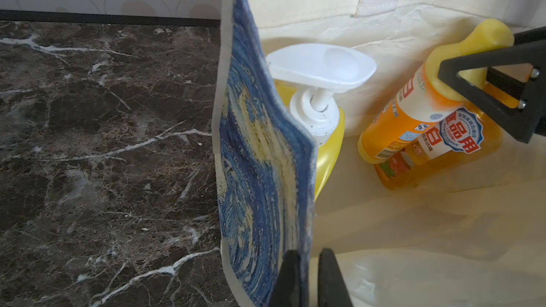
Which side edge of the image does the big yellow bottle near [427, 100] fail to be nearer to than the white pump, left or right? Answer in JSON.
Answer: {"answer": "left"}
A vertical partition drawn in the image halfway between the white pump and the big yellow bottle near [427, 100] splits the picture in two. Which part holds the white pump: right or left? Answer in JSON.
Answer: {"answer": "left"}
